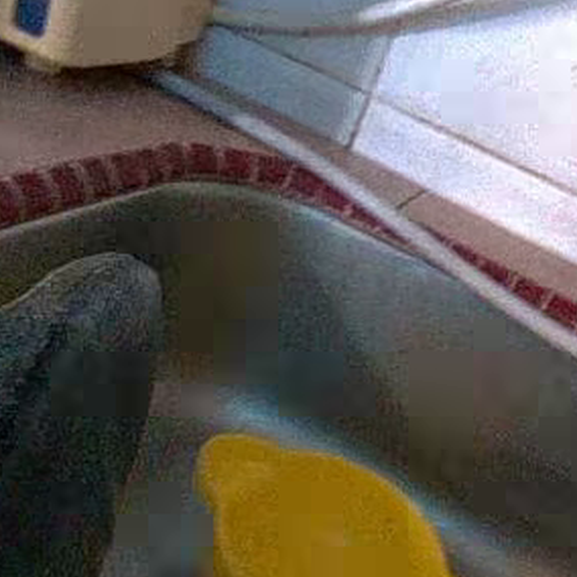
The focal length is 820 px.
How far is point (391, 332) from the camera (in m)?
0.41
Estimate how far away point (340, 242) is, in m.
0.41
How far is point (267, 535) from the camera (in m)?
0.34
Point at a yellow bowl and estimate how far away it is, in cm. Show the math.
Pixel: (326, 569)
Endpoints: (203, 569), (444, 553)
Span in pixels = sqrt((444 - 203)^2 + (569 - 553)^2) = 242 px
Physical span ≈ 10.4 cm
Depth = focal length * physical span / span in pixels = 820 * 10.4 / 242 = 35.2 cm
